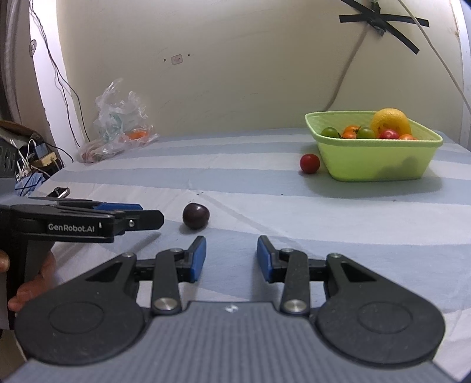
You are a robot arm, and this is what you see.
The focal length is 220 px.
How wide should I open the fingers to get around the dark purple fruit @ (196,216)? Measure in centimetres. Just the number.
2.6
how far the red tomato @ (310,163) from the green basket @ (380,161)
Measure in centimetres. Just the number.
8.7
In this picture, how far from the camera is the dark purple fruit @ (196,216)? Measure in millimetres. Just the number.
202
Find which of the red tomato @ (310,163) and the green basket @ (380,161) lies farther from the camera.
red tomato
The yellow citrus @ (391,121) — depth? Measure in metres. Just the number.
0.226
